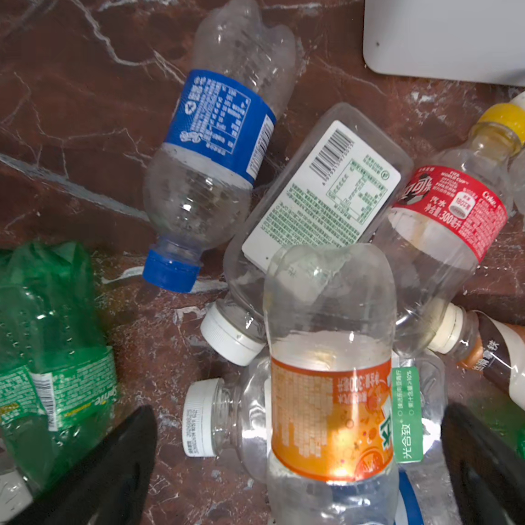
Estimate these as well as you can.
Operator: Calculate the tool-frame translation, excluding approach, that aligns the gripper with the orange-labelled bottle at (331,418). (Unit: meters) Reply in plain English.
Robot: Shift 0.014 m right and 0.023 m down.
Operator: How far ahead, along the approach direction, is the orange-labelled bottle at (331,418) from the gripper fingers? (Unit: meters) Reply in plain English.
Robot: 0.019 m or so.
